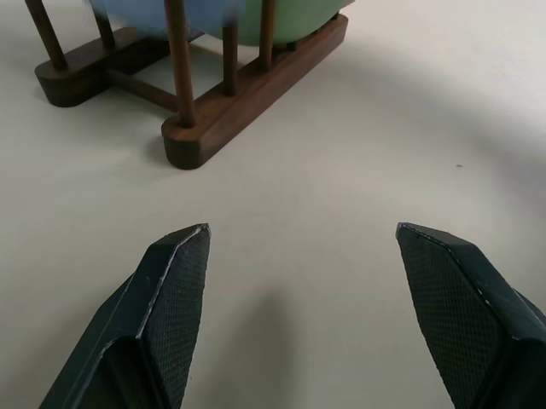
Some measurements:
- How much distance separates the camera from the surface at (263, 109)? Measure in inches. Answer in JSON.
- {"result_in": 9}
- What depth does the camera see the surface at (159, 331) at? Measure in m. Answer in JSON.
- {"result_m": 0.06}
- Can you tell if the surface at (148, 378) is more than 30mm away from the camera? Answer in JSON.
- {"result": true}
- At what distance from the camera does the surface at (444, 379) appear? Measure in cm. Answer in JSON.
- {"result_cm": 8}
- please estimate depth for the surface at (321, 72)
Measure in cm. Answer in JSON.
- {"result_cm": 27}
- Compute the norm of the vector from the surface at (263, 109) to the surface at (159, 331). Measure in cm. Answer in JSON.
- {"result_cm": 19}
